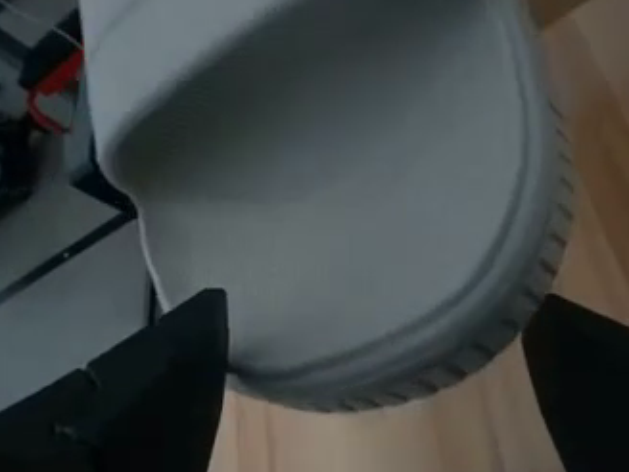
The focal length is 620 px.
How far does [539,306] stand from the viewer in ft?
0.334

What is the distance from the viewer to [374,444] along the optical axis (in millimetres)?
284

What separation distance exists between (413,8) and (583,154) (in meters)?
0.194

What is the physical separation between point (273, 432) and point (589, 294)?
170 mm

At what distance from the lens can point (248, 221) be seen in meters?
0.127

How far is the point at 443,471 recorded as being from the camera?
0.850ft

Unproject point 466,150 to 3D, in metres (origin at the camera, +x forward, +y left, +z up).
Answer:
(0.106, -0.026, 0.015)

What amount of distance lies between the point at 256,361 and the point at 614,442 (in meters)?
0.057

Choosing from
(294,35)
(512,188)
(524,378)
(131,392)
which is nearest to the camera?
(131,392)

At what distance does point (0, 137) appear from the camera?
3.269 m

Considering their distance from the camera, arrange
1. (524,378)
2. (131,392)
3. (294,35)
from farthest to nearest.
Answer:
(524,378)
(294,35)
(131,392)

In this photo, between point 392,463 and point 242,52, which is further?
point 392,463

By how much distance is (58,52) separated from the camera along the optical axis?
2.808m

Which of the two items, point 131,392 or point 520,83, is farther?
point 520,83

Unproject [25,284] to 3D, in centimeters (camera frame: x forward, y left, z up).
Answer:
(267.2, 124.0, -20.8)

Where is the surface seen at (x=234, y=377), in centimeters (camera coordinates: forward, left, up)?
(10.9, 1.4, -2.5)

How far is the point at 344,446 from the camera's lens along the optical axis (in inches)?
11.57

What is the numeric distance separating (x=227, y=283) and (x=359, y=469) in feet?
0.626

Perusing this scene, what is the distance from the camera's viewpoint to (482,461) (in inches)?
9.89

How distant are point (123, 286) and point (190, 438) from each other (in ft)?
7.218

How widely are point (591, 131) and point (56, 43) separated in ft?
9.863

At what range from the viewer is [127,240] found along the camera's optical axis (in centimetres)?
230.4
